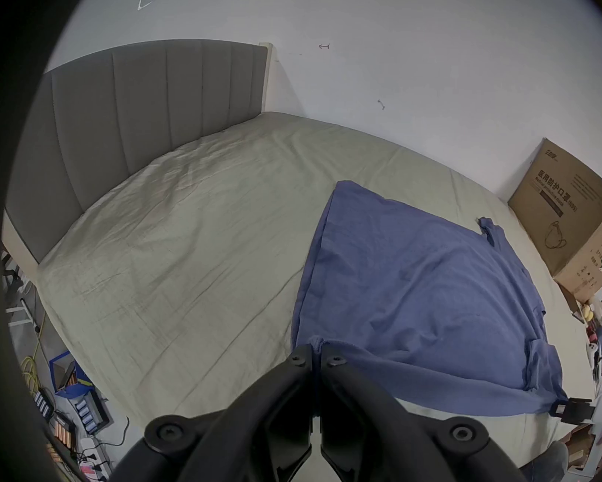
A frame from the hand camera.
> Along the viewing direction, how far away is the spot at <295, 96>? Answer in centimetres. Leave out the unit.
92.4
> Need depth of the spot at <204, 421> from the camera. Answer in centimetres. Leave out the unit.
4.9
> Estimate depth: the spot at <454, 141>. Answer in centimetres. Leave out the unit.
78.9
> What depth would a depth sensor at the camera report for the spot at <204, 404>? Answer in centimetres. Leave out the unit.
15.0
> Which is nearer to us in this shot, the spot at <154, 367> or the spot at <382, 271>?
spot at <154, 367>
> Guess how far the spot at <226, 261> is from the lens. Answer in centimetres. Leave out the unit.
28.4
> If you measured straight from the spot at <226, 261> to the spot at <204, 404> with a ruler, what would you get? Answer in centimetres. Leave out the unit.
18.7
> Calculate the distance from the spot at <204, 421> to the spot at <454, 141>. Answer in centimetres. Leave out the unit.
122.4
